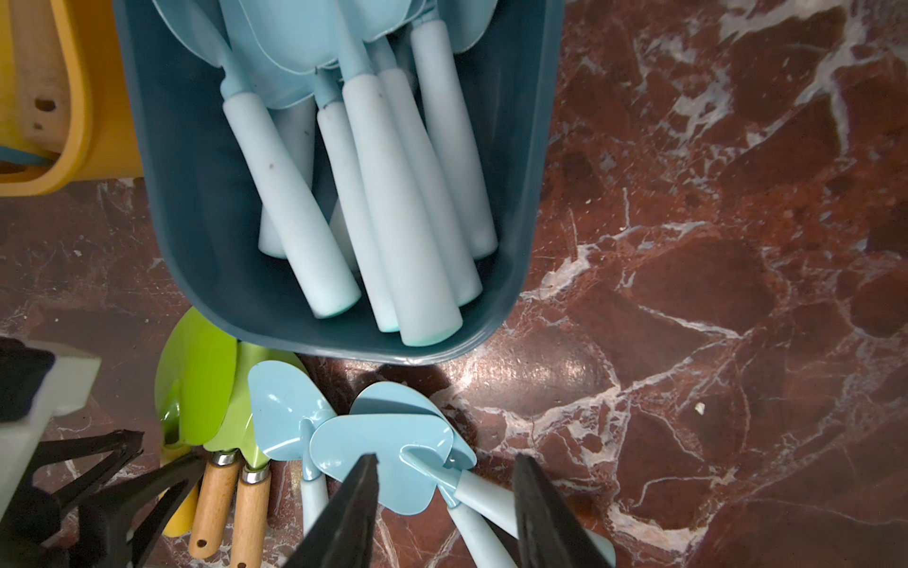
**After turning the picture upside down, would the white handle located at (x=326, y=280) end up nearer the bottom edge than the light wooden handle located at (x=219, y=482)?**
yes

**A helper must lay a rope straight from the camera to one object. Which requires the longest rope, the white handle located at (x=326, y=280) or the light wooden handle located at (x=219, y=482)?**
the light wooden handle

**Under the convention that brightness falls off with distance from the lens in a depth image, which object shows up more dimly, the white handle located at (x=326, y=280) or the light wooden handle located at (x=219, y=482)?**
the light wooden handle

